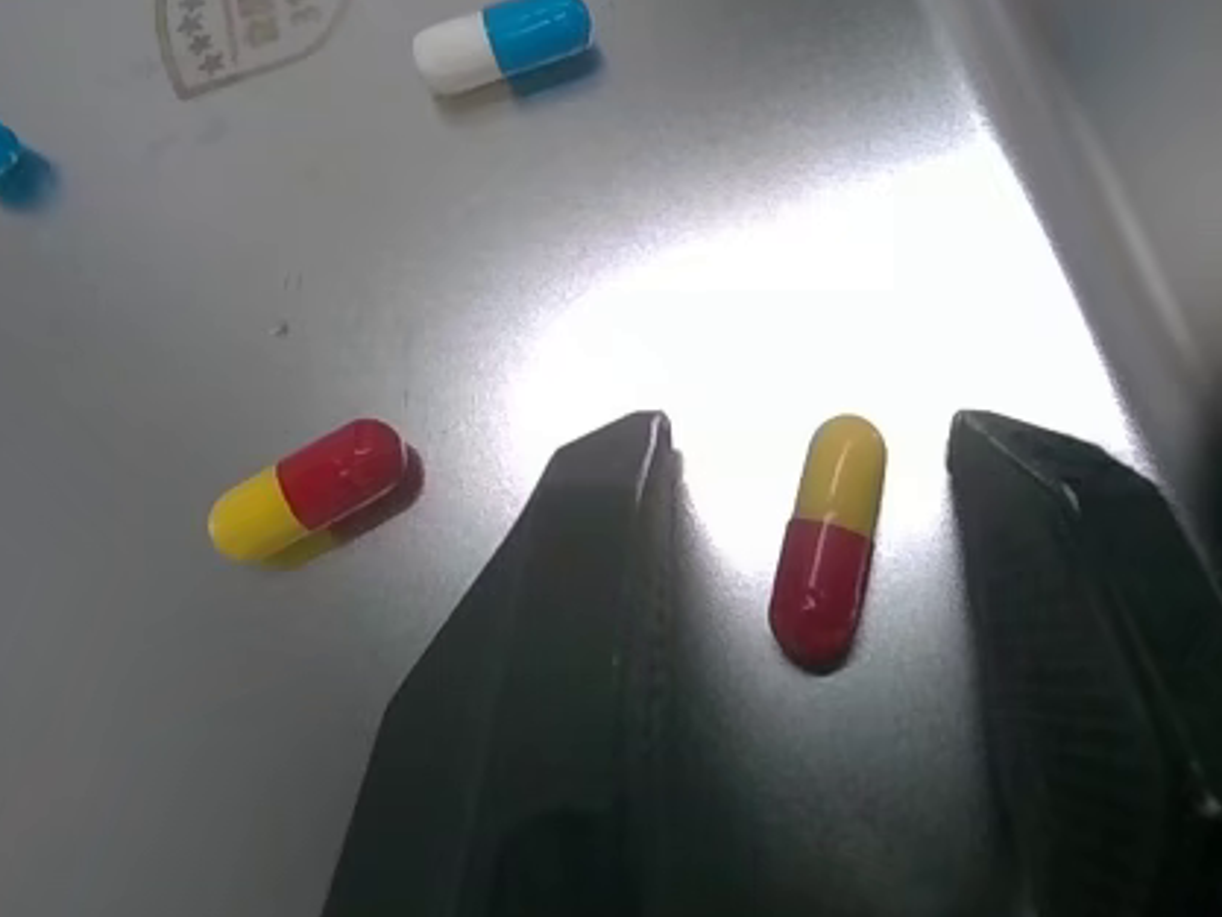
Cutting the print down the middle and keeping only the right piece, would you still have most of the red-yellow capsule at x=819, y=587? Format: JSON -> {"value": "yes"}
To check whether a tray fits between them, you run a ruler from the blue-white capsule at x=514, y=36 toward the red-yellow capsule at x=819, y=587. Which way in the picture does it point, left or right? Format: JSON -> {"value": "right"}
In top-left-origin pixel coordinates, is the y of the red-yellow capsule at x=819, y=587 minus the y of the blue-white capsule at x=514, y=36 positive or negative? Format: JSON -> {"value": "positive"}
